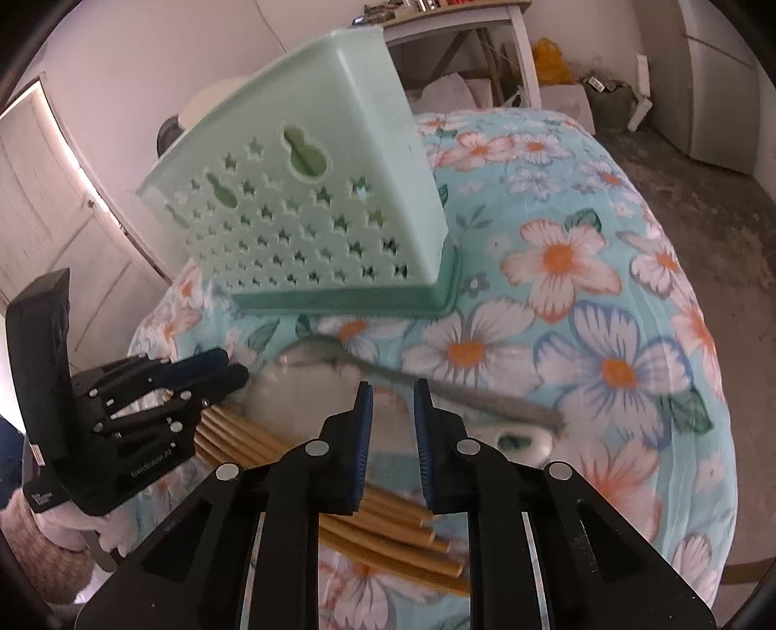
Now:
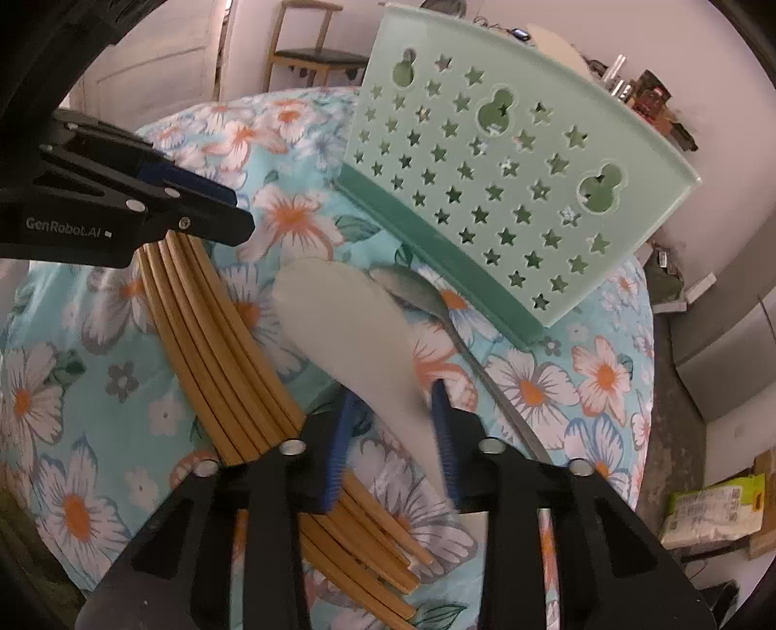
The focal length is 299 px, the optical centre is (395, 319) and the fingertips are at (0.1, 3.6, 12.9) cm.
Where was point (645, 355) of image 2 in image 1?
[608, 188]
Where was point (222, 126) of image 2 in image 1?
[156, 334]
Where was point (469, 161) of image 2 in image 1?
[254, 233]
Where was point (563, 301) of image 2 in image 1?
[409, 255]
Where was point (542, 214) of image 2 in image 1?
[313, 216]
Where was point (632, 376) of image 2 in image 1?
[600, 226]
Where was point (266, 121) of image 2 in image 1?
[177, 305]
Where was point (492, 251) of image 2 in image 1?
[335, 271]
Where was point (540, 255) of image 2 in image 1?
[352, 241]
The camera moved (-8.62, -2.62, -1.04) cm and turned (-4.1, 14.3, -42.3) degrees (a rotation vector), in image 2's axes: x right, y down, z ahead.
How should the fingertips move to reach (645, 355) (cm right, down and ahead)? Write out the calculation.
Same point in image 1: (608, 188)
Lens distortion: too large to triangulate
Estimated depth: about 18.7 cm
Right of the camera: about 21.3 cm
Down from the camera: about 3.1 cm
Offset = (right, down, depth) - fingertips = (21.3, 3.1, 18.7) - (0.1, 3.6, 12.9) = (21.2, -0.5, 5.8) cm
If I closed now, would that point be between the fingertips? no
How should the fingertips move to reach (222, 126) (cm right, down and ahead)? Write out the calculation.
Same point in image 1: (156, 334)
Lens distortion: too large to triangulate
Estimated depth: about 16.6 cm
Right of the camera: about -13.5 cm
Down from the camera: about -14.9 cm
Offset = (right, down, depth) - fingertips = (-13.5, -14.9, 16.6) - (0.1, 3.6, 12.9) = (-13.6, -18.5, 3.7) cm
If I closed now, would that point be between the fingertips? no
